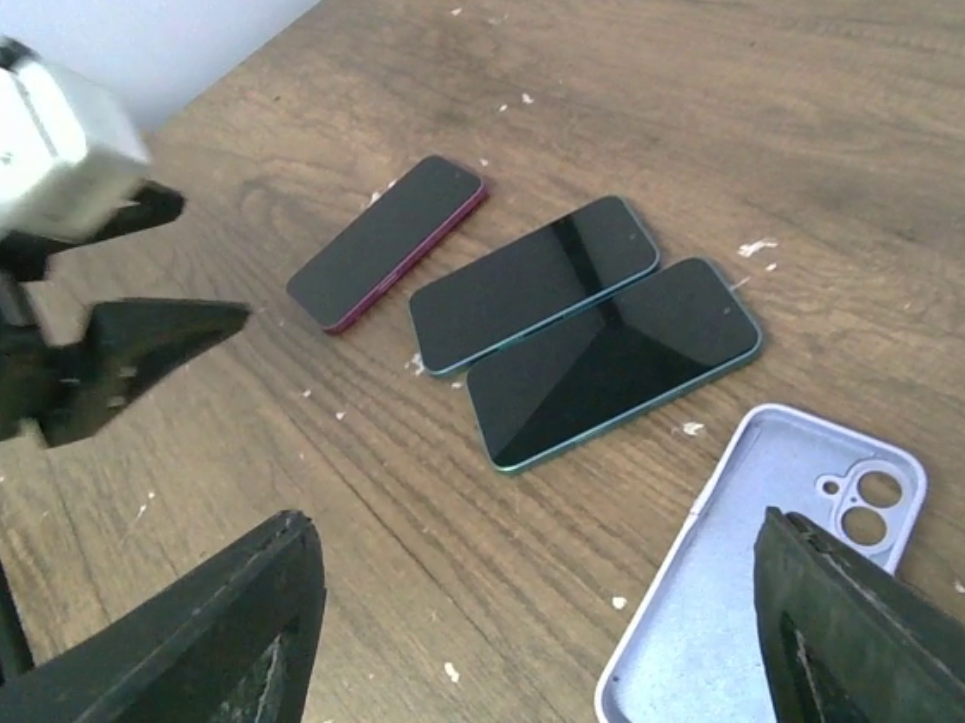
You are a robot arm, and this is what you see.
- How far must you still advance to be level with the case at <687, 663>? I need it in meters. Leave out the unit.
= 0.104
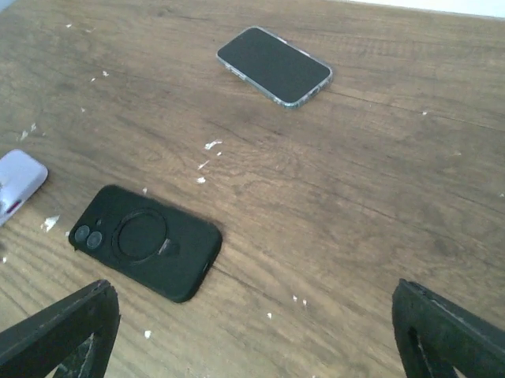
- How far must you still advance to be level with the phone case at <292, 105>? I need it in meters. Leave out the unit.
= 0.278
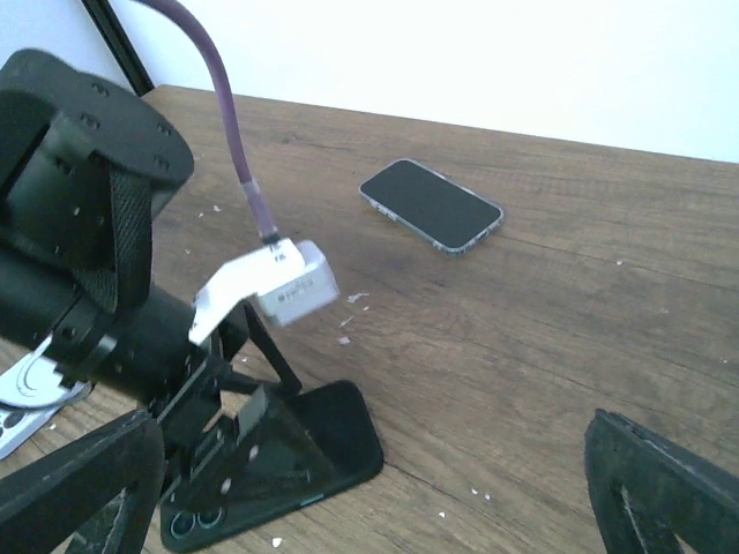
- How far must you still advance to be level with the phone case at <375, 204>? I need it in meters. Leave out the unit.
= 0.386
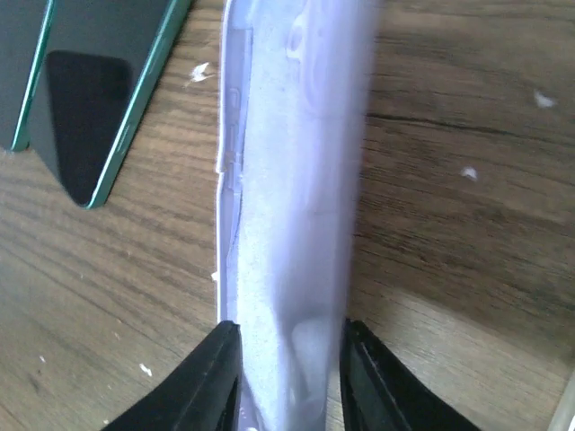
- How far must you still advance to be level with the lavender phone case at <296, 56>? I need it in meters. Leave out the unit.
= 0.048
